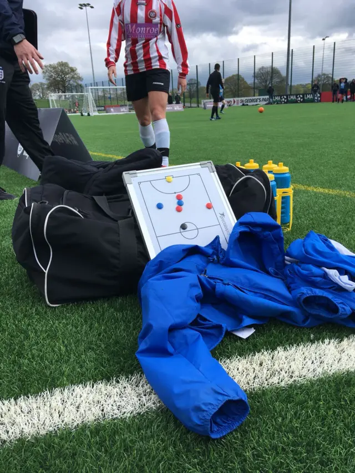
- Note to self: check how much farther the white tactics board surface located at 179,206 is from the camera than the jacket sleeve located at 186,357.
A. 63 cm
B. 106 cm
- A
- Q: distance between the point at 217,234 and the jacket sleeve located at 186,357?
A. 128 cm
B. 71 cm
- B
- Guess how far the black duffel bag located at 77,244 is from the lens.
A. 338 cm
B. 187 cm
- B
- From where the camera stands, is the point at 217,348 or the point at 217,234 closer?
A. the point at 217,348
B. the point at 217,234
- A
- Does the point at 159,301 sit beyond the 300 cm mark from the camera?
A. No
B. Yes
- A
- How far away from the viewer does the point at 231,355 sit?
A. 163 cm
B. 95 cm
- A
